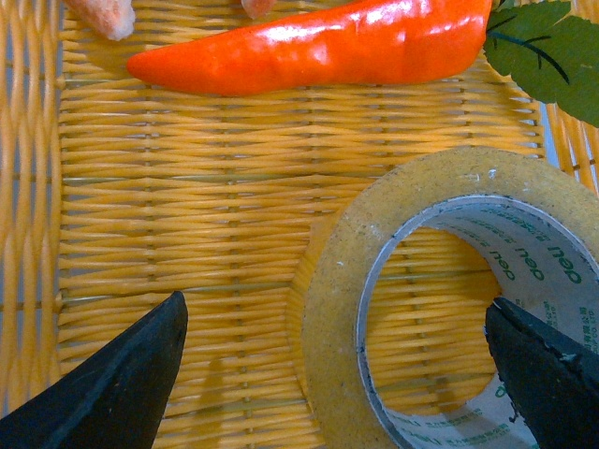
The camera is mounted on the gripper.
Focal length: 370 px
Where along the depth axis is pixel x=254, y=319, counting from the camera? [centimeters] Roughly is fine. 14 cm
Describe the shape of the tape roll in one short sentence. It is a round ring with an open center.
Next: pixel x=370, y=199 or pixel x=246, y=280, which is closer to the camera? Pixel x=370, y=199
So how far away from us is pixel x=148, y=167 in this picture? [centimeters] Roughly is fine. 14 cm
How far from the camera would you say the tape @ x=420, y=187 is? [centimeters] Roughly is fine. 11 cm
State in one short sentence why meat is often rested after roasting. Resting helps the meat keep its juices when it is cut.
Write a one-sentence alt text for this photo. A roll of tape lies on a yellow woven surface near a red chili pepper, with dark gripper fingers at the lower edges.
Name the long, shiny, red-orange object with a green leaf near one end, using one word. Chili
